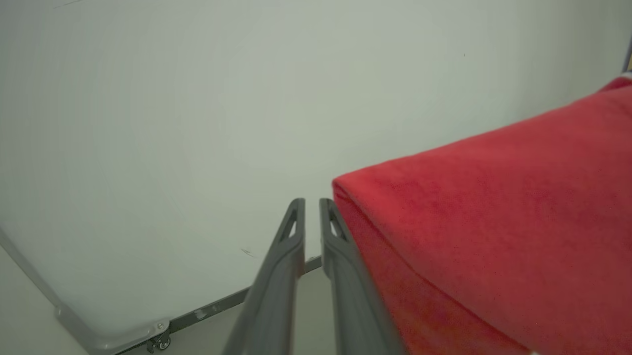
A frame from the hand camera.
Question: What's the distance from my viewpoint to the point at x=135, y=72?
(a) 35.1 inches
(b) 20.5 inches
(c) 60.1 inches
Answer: b

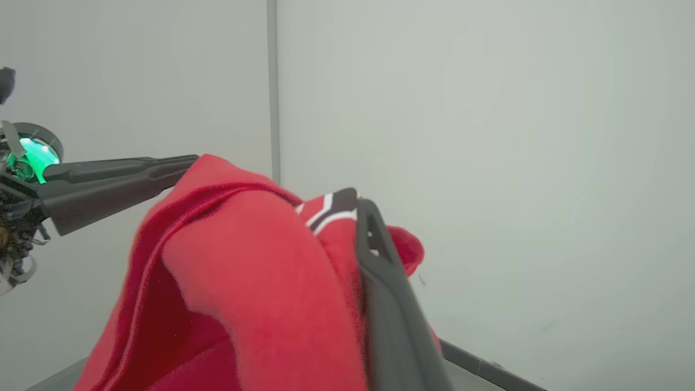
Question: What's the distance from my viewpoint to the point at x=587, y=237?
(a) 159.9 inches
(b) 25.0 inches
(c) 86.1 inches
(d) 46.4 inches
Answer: b

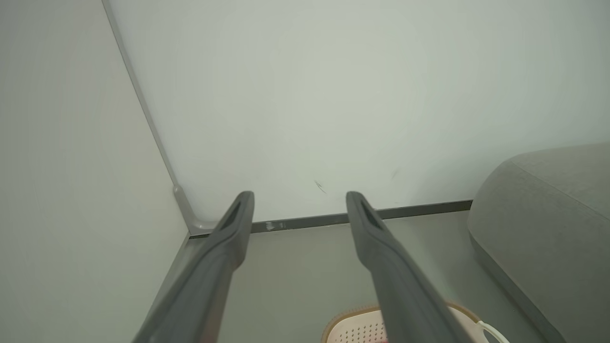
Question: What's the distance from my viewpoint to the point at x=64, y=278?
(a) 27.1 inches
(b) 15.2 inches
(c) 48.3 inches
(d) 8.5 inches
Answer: b

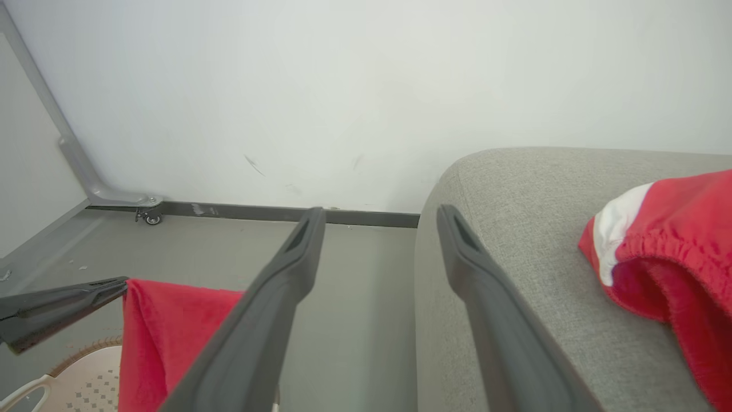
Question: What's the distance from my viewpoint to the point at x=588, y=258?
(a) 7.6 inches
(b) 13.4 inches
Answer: a

